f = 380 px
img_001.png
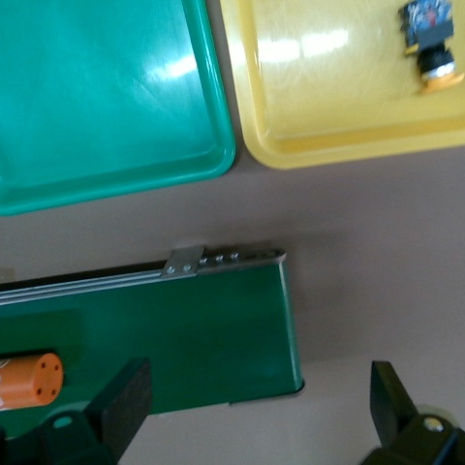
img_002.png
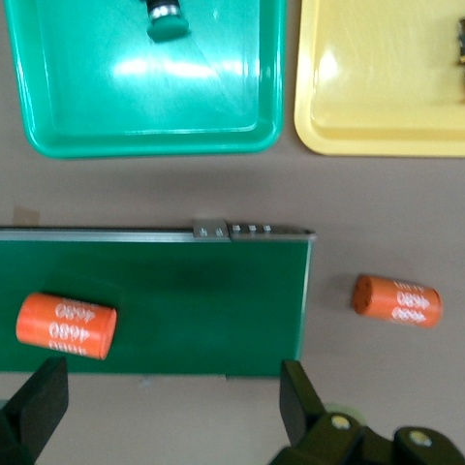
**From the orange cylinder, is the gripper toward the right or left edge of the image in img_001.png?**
right

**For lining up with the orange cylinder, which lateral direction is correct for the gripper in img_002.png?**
left

